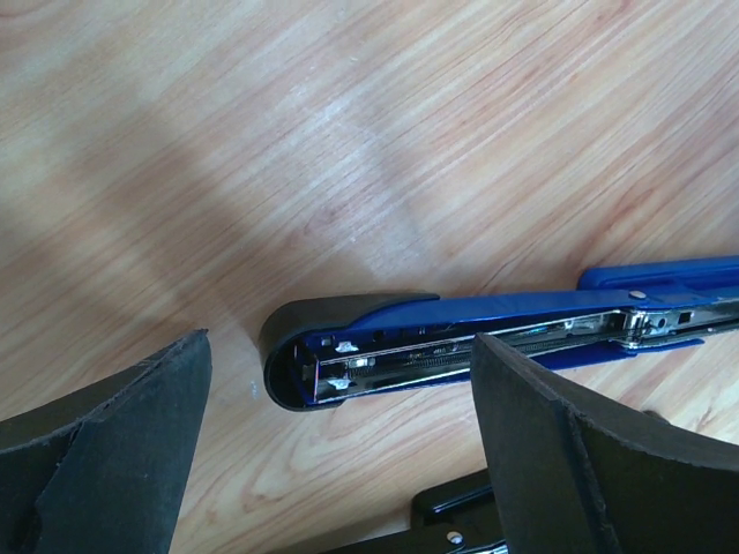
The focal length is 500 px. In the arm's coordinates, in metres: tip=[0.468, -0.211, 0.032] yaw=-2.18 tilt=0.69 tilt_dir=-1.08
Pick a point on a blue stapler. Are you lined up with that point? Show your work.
Blue stapler: pixel (360, 345)
Going straight down, the gripper lands at: (339, 339)
Gap right in the picture ≈ 0.007 m
Gap up in the picture ≈ -0.003 m
Picture right, in the arm's axes = (cos(yaw), sin(yaw)) = (cos(-2.18), sin(-2.18)) = (-0.572, -0.820)
Picture up, in the arm's axes = (-sin(yaw), cos(yaw)) = (0.820, -0.572)
Move = gap right × picture right + gap up × picture up = 0.007 × (-0.572, -0.820) + (-0.003) × (0.820, -0.572) = (-0.006, -0.004) m
New position = tip + move = (0.468, -0.211) + (-0.006, -0.004) = (0.462, -0.215) m
Length of the move = √((-0.006)² + (-0.004)²) = 0.007 m
Lined up (within 0.02 m)? 0.007 < 0.02, so yes
